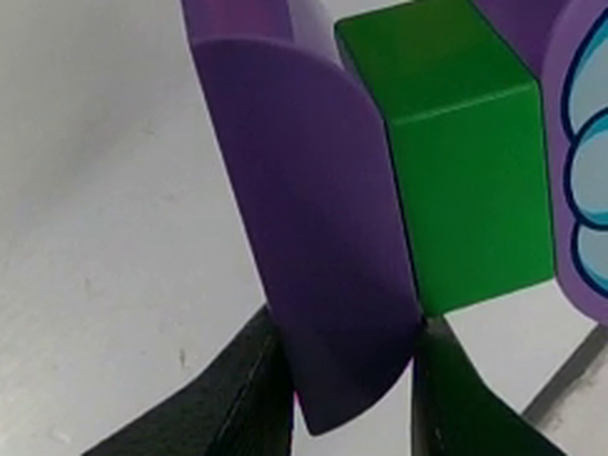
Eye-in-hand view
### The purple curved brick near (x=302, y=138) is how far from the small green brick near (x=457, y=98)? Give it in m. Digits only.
0.019

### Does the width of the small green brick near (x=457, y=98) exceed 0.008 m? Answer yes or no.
yes

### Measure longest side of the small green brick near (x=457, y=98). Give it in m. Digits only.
0.041

